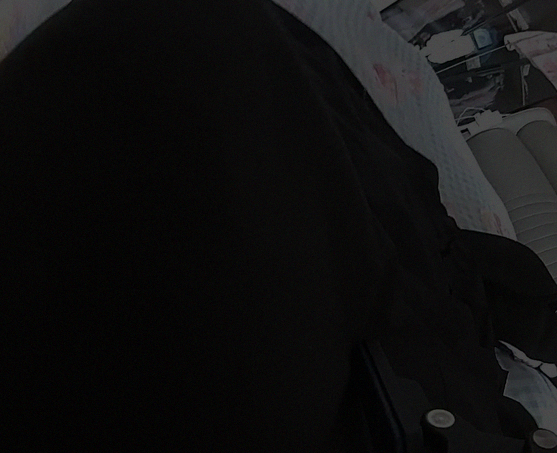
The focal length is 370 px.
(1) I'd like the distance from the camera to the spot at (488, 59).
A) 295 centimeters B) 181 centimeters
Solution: B
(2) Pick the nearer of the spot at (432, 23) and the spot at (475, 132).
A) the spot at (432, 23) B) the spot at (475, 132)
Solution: B
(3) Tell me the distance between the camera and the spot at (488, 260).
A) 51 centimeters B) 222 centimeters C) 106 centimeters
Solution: A
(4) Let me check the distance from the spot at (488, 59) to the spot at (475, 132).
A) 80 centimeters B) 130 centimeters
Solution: A
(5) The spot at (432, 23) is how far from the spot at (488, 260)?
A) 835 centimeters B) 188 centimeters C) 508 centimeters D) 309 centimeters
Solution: B
